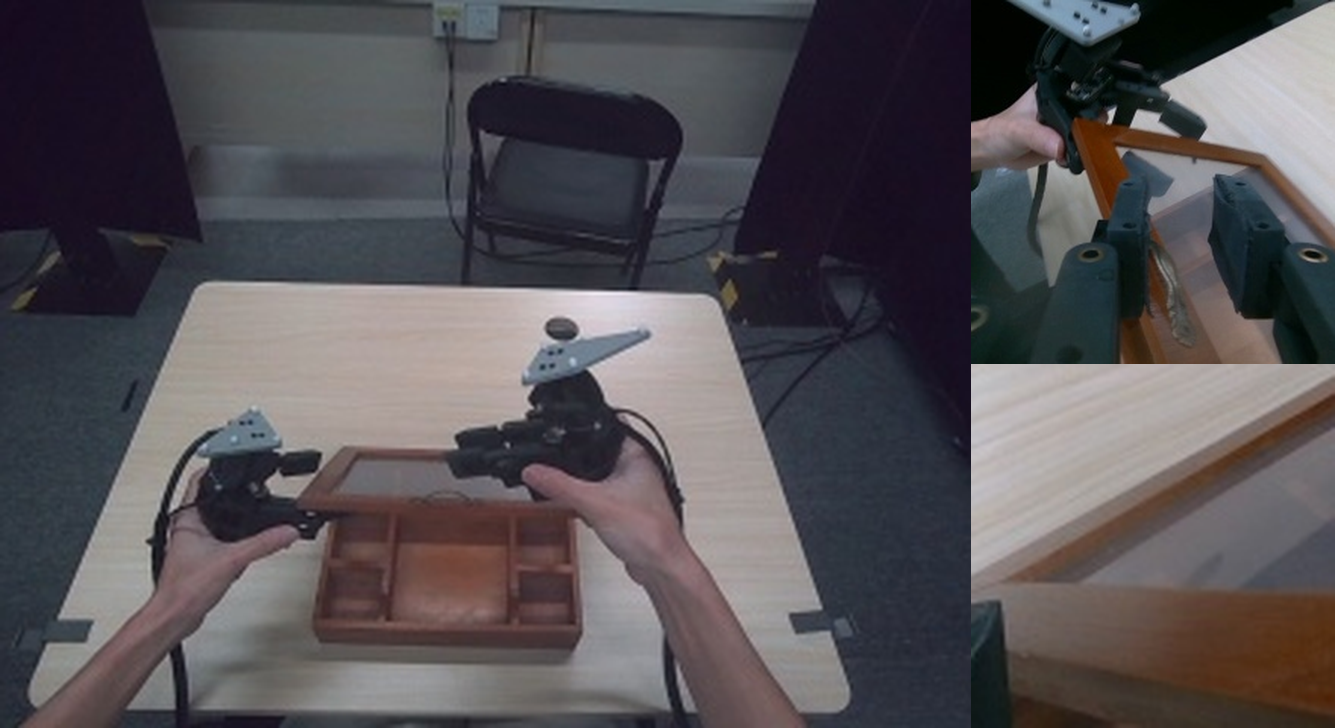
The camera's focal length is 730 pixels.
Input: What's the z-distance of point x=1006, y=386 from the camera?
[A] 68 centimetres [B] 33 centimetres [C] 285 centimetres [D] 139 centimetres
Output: B
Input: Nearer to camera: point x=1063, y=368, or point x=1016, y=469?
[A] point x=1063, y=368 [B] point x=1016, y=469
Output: B
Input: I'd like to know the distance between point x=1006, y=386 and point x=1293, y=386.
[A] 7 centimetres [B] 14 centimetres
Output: B
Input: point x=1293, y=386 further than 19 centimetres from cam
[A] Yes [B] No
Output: A
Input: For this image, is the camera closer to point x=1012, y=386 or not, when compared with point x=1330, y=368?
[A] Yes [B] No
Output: A
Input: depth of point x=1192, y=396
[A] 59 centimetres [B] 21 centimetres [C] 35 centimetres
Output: C
